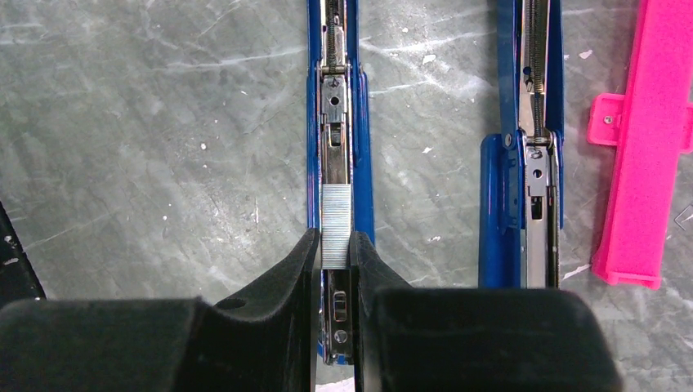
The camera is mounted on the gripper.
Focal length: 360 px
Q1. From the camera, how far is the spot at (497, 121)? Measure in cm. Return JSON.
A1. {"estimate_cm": 18.7}

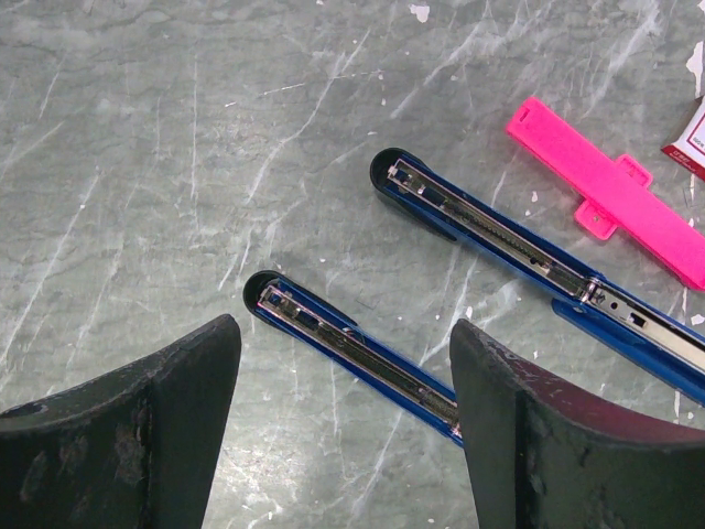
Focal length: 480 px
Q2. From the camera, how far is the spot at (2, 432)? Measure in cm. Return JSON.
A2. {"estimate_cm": 5.6}

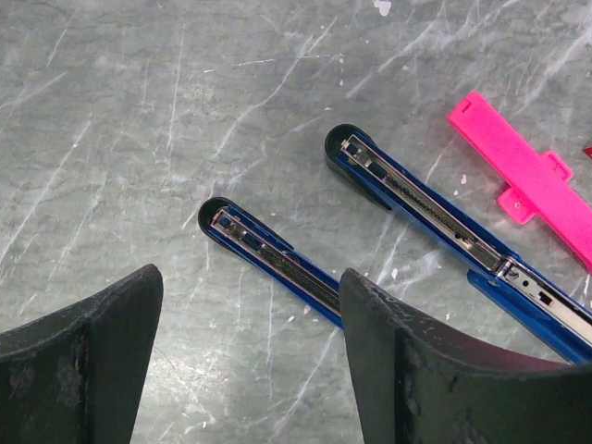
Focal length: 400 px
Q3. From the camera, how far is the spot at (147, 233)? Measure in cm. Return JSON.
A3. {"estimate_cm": 28.0}

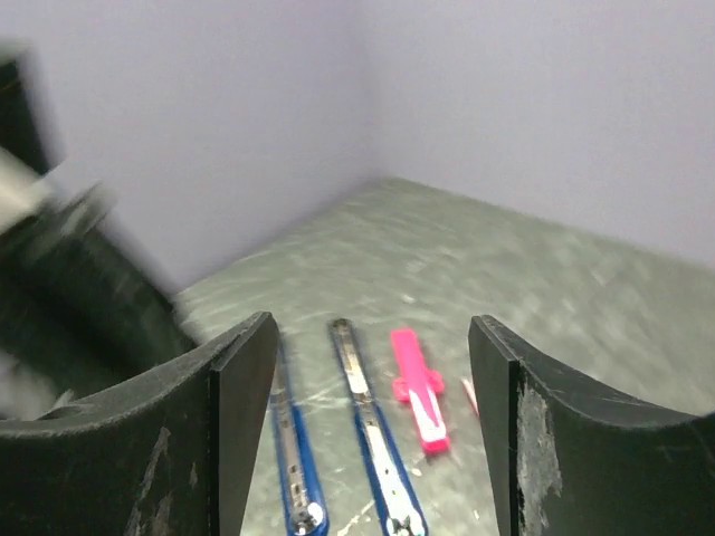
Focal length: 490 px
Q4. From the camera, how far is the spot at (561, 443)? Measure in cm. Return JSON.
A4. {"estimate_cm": 6.8}

